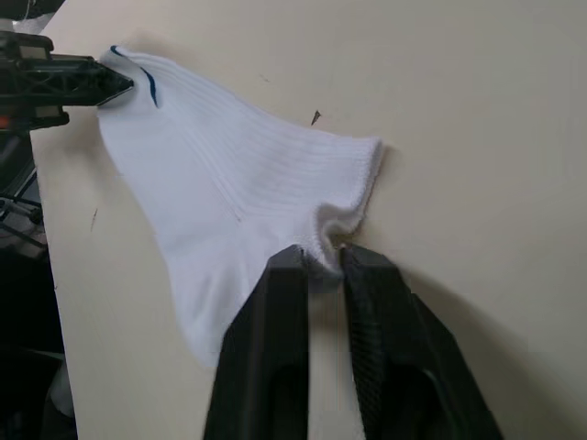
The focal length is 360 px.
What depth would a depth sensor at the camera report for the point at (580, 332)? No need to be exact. 7 centimetres
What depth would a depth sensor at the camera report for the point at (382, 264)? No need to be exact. 8 centimetres
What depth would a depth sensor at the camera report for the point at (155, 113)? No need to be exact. 21 centimetres
